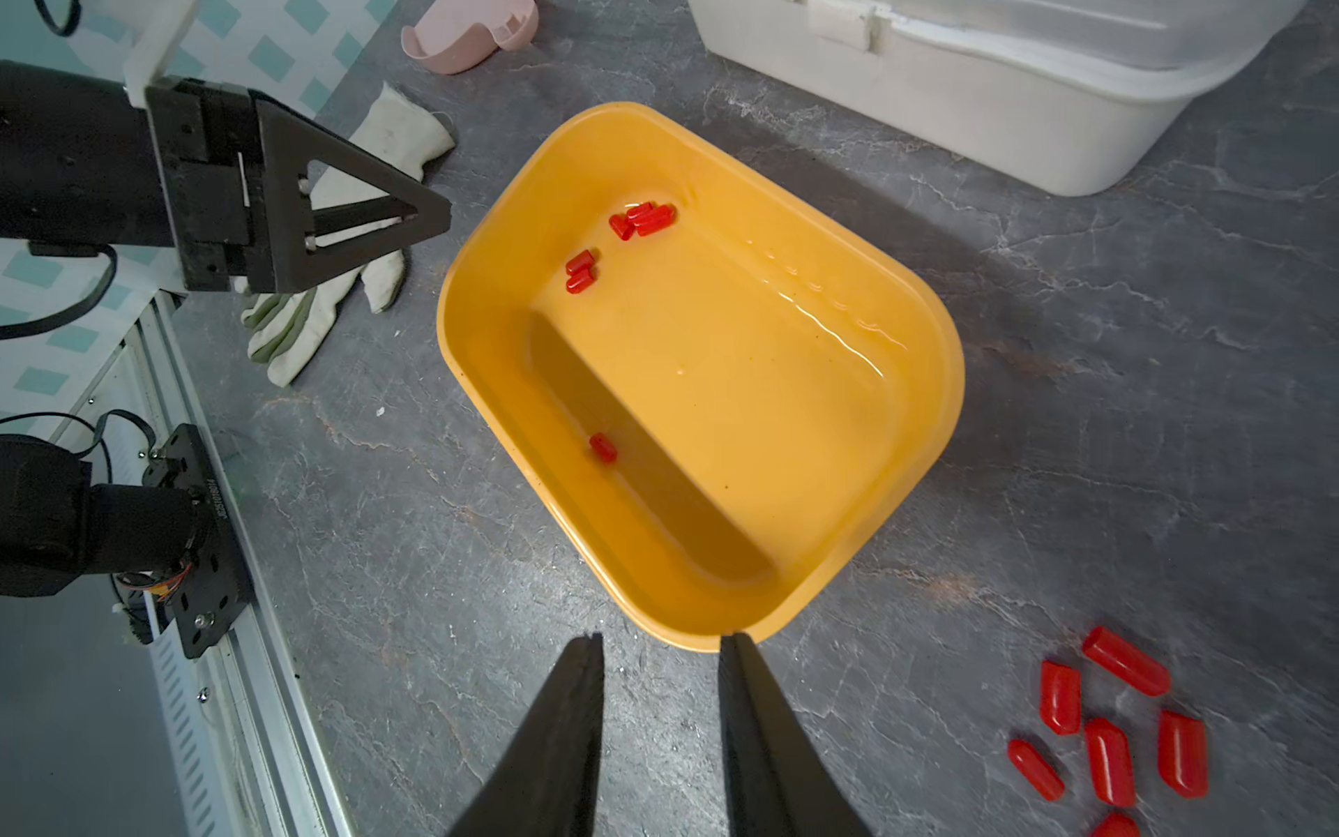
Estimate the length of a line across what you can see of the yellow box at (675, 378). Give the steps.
Physical size ≈ 16.2 cm
Edges: (558, 521), (814, 210)
Apparent size = √((814 − 558)² + (521 − 210)²) = 403 px
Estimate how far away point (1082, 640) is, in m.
0.183
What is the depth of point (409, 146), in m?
0.406
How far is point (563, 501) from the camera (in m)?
0.207
